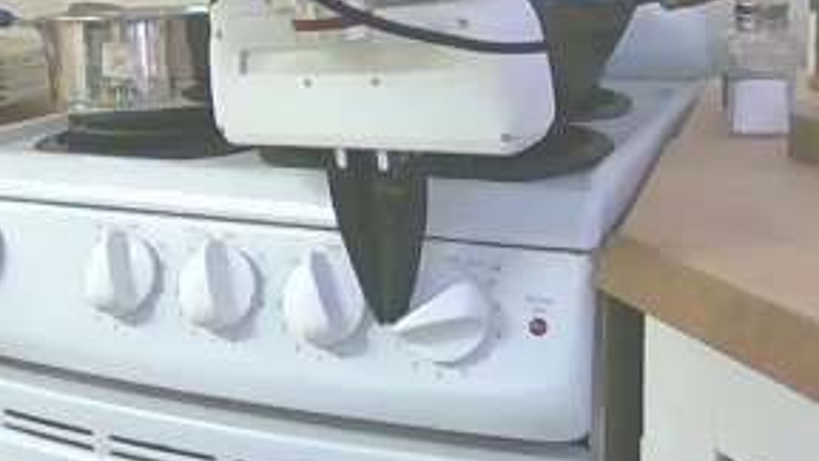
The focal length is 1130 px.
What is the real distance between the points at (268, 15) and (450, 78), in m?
0.12
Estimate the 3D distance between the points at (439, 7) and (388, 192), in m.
0.11
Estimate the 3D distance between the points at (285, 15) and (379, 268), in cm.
14.0
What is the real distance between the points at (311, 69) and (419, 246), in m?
0.11
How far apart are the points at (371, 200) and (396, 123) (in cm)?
5.3
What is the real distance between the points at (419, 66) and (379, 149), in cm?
5.6
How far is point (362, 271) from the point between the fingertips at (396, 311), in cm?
2.9
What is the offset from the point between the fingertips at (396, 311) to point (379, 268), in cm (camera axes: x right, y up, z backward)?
-1.0, 2.5, 1.3
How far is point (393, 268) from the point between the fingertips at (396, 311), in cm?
3.3
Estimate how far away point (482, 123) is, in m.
0.51
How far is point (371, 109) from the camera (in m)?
0.56
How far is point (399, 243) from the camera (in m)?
0.57
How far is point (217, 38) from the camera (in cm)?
62.3
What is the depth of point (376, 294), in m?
0.59
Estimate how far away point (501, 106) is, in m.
0.50
